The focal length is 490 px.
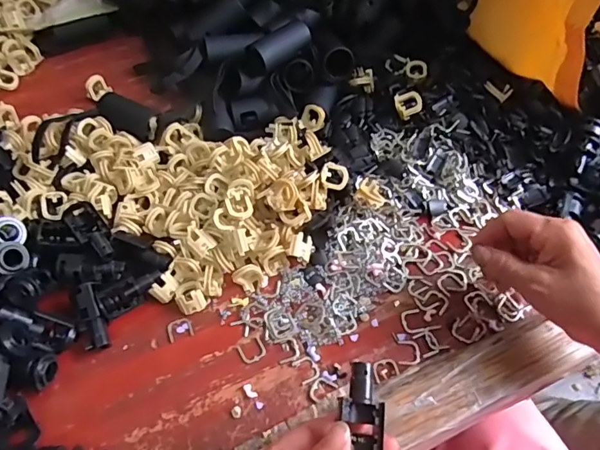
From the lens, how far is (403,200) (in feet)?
1.455

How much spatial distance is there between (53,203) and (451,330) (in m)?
0.355

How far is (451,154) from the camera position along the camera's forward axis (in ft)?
1.497

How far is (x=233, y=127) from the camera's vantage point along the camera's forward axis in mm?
480

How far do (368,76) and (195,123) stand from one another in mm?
180

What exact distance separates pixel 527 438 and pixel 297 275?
0.834ft

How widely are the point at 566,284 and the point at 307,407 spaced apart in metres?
0.196

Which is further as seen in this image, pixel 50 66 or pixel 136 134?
pixel 50 66

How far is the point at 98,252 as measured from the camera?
388 mm

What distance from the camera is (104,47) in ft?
1.836

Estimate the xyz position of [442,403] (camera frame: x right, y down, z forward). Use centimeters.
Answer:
(10.0, 12.5, 34.5)

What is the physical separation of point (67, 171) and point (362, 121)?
28.4cm

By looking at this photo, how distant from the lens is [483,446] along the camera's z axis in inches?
17.53

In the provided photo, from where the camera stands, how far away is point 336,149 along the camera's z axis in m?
0.449

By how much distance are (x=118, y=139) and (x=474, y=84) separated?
35.3 centimetres

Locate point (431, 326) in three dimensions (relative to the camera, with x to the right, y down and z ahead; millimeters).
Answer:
(105, 81, 391)

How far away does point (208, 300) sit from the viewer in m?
0.403

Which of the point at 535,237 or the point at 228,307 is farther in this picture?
the point at 228,307

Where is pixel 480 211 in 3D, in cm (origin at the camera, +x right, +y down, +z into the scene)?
(16.3, -1.2, 44.4)

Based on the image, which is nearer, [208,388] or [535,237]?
[535,237]

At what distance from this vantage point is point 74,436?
0.347m

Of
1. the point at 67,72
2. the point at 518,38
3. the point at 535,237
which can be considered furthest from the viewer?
the point at 67,72

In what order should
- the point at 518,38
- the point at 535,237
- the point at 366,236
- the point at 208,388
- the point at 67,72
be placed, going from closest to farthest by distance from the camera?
the point at 535,237 → the point at 208,388 → the point at 366,236 → the point at 518,38 → the point at 67,72
